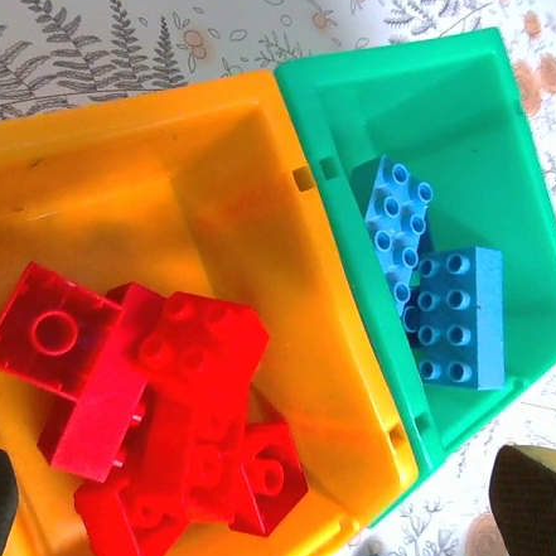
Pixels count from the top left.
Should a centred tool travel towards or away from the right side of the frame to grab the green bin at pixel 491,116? Towards
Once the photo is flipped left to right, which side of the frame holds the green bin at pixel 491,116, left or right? Left
